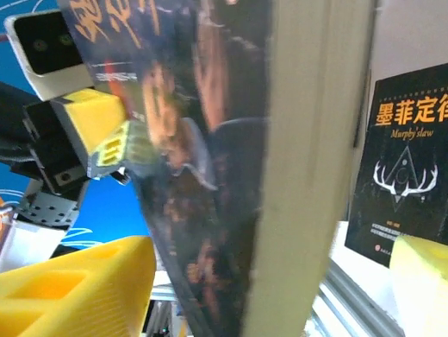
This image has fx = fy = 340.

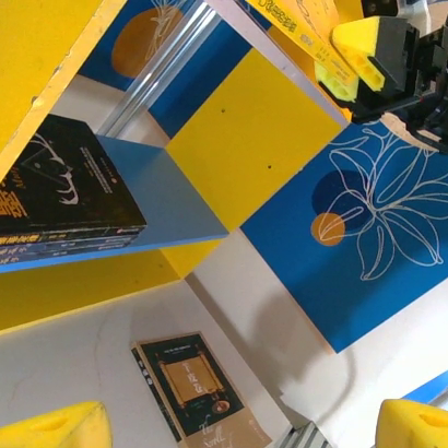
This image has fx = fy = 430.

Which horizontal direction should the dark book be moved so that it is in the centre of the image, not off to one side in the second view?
right
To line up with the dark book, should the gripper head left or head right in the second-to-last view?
right
